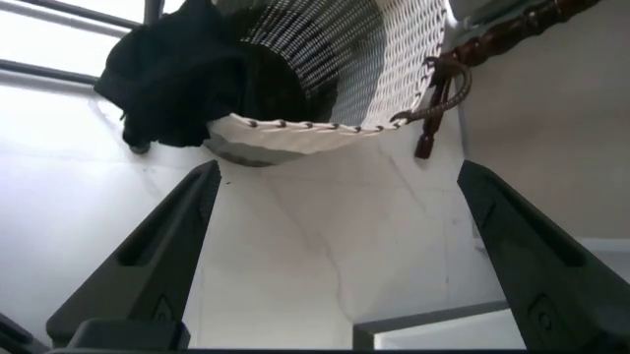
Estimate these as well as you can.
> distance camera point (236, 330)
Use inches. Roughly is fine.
approx. 28 inches
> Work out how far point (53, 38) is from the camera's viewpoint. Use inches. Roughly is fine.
approx. 23 inches
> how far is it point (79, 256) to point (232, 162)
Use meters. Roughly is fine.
approx. 0.34 meters
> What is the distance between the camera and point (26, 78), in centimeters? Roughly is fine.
approx. 56 centimeters
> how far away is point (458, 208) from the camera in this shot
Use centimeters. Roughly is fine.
approx. 110 centimeters
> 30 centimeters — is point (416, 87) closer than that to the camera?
no
